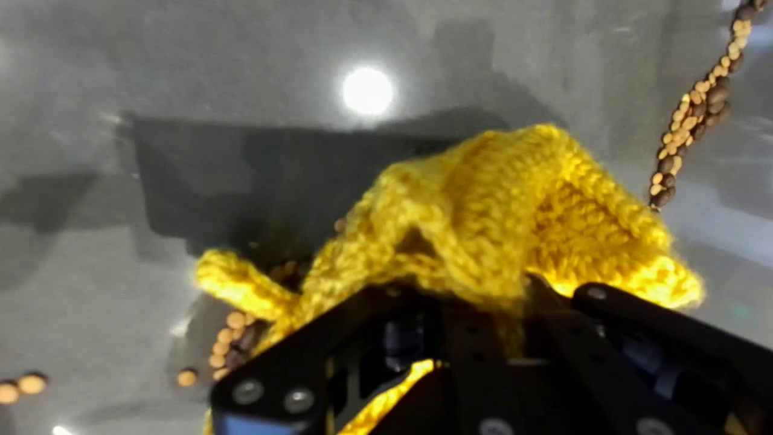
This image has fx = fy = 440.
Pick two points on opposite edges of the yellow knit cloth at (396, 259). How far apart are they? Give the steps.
Real size ≈ 14.6 cm
Opposite edges: (220, 298), (644, 206)
Size in pixels = √((644 - 220)² + (298 - 206)²) = 434 px
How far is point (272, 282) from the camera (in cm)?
14.0
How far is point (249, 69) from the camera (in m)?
0.130
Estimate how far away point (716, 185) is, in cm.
26.2
